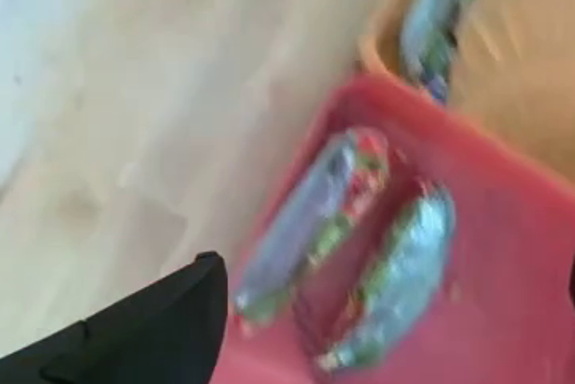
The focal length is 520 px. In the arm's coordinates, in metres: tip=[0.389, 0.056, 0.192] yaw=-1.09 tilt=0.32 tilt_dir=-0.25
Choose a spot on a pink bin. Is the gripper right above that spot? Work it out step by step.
Pink bin: pixel (497, 324)
Where the gripper would land: (315, 189)
Gap right in the image ≈ 0.124 m
Gap up in the image ≈ -0.097 m
Image right, in the arm's axes = (cos(yaw), sin(yaw)) = (cos(-1.09), sin(-1.09)) = (0.462, -0.887)
Image up, in the arm's axes = (-sin(yaw), cos(yaw)) = (0.887, 0.462)
Move = gap right · image right + gap up · image up = 0.124 · (0.462, -0.887) + (-0.097) · (0.887, 0.462) = (-0.029, -0.155) m
Target = tip + move = (0.389, 0.056) + (-0.029, -0.155) = (0.360, -0.099) m
Length of the move = √((-0.029)² + (-0.155)²) = 0.158 m
Lined up (within 0.02 m)? 0.158 ≥ 0.02, so no
